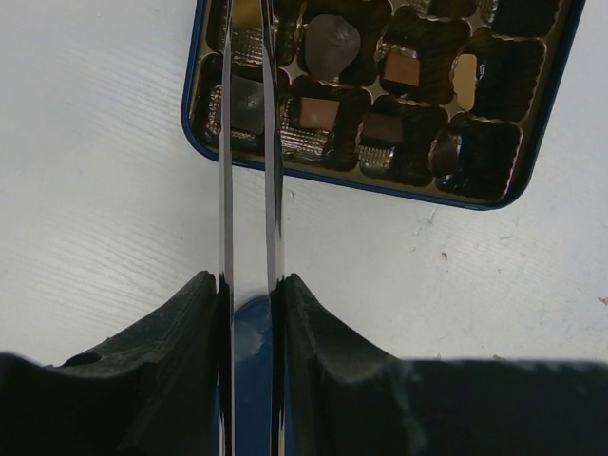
Comparing how far point (108,71) and point (373,197) are from the camera, the farther is point (373,197).
The estimated depth of the open dark blue box @ (357,180) from the camera is 21 cm.
Ranking point (28,303) and point (563,286) by depth, the farther comes out as point (563,286).
